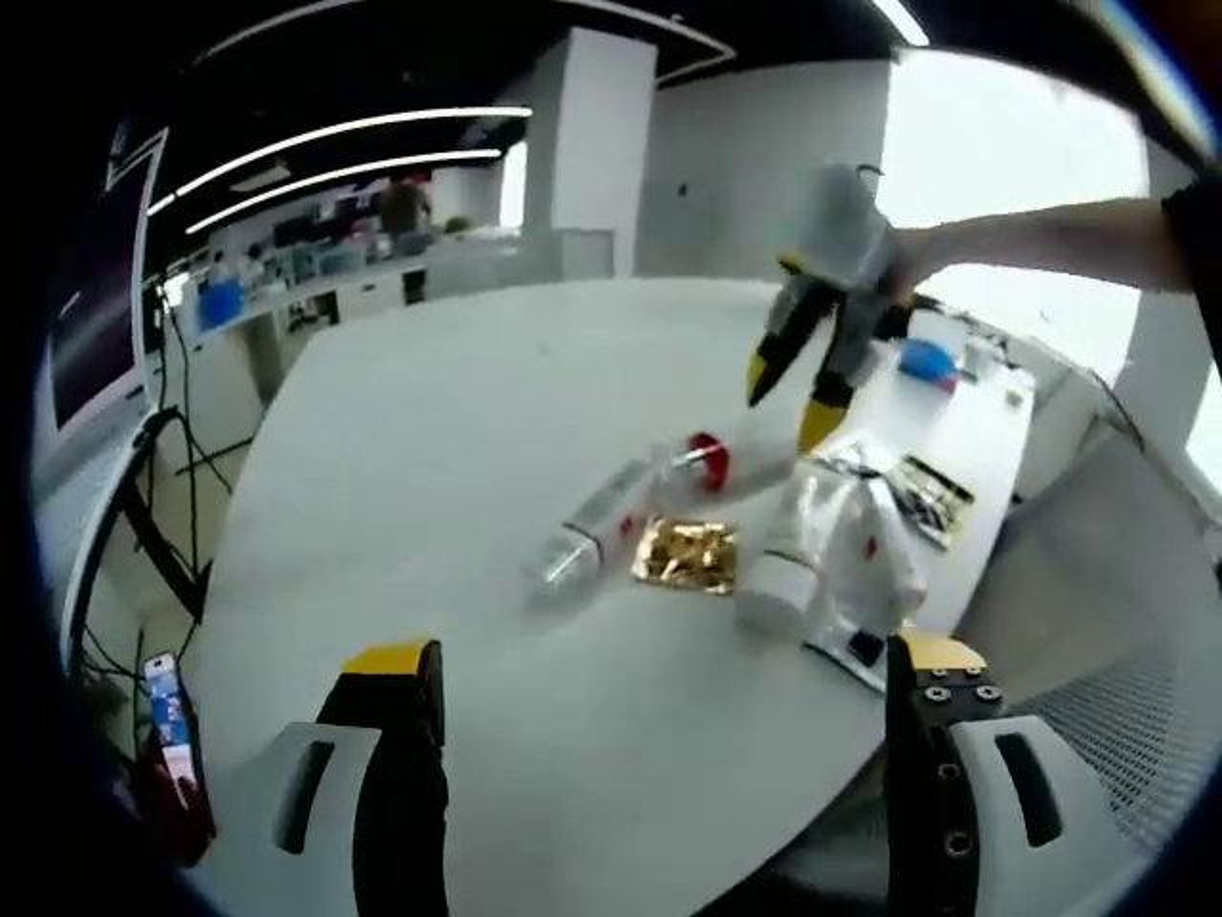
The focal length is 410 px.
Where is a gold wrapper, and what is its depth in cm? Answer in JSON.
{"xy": [684, 553], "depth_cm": 25.8}
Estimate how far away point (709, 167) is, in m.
2.418
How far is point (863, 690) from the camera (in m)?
0.177
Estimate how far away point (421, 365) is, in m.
0.496
